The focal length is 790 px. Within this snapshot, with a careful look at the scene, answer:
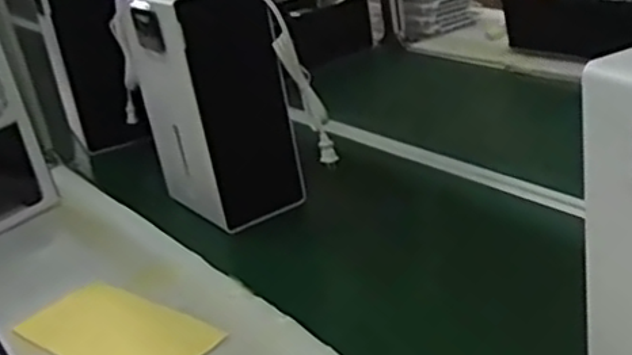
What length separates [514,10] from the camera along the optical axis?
71.74 inches

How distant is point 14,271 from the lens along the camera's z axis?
46.72 inches

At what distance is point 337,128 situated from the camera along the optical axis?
1.34 metres

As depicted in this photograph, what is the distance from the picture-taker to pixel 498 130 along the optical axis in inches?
57.64

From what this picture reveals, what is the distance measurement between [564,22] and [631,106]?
1263 millimetres

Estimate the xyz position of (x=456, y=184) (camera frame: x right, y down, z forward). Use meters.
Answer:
(0.259, 0.014, 1.438)

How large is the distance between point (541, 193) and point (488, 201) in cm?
30.8

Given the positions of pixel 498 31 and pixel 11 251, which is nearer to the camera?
pixel 11 251

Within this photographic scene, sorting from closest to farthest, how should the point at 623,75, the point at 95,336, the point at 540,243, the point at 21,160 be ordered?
the point at 623,75 → the point at 95,336 → the point at 21,160 → the point at 540,243

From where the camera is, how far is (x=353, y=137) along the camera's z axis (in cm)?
133.3

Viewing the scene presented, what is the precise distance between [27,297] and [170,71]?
37.3cm

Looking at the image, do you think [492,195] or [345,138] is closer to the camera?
[345,138]

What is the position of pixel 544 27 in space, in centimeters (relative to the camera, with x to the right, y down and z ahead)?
(52.3, -34.3, 177.5)

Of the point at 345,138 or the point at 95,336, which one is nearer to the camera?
the point at 95,336

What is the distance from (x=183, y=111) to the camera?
1.20 m

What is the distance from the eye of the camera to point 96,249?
118.5cm

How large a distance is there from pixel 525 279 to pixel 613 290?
96.5 cm

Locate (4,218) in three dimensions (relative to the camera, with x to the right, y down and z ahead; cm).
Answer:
(-50.0, 6.8, 134.9)

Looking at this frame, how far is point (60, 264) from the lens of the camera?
1.18 metres

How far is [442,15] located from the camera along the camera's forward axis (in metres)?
2.03

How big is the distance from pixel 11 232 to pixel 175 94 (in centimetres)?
37.0

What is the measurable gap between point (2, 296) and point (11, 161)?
28.6 cm

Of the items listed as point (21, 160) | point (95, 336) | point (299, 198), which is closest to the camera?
point (95, 336)
